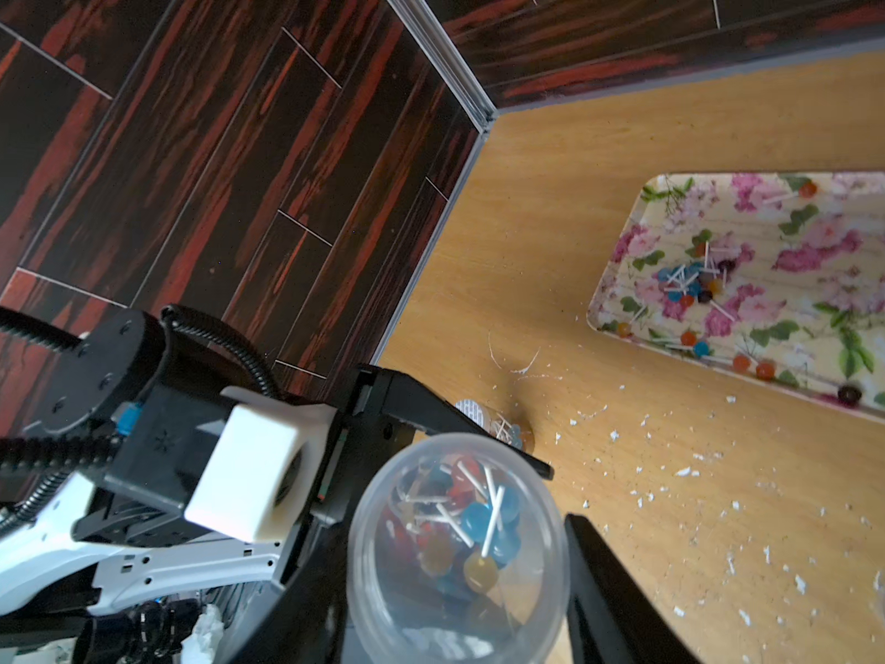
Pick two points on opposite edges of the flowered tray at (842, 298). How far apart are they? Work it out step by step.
True size ~ 22.1 cm
Edge pixels: (779, 174), (779, 389)
Apparent size = 389 - 174 = 215 px
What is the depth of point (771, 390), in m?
0.349
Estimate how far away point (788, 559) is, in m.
0.305
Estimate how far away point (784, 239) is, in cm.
38.2
